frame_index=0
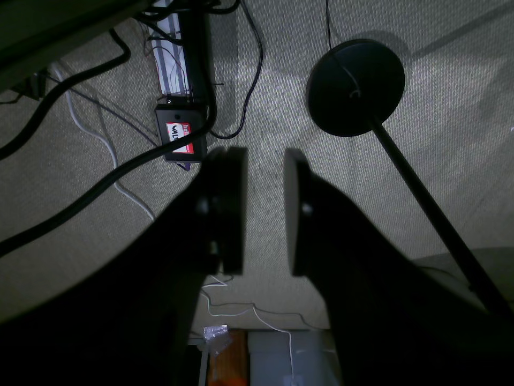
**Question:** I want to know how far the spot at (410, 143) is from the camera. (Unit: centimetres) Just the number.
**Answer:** 61.7

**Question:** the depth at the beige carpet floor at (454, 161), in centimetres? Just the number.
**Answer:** 64.6

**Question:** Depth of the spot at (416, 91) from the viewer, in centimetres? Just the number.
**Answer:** 54.7

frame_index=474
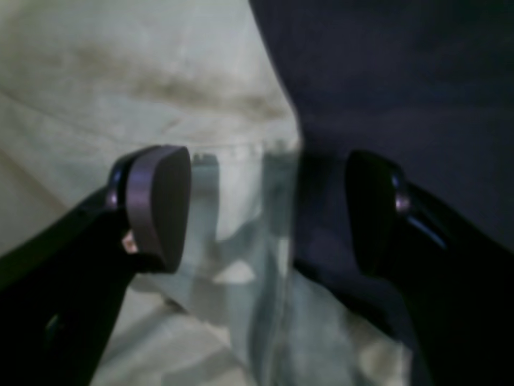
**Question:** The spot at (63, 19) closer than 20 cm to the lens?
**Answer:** yes

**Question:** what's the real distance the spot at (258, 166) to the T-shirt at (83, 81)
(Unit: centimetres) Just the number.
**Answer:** 9.9

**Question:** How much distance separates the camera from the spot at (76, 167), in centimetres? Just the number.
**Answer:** 15.9

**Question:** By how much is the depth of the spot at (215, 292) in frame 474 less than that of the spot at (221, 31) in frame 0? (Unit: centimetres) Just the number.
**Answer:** 31.5

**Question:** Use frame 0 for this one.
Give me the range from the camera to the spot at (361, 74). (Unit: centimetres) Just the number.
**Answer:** 51.9

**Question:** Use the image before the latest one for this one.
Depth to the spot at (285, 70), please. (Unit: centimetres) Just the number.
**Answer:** 52.6

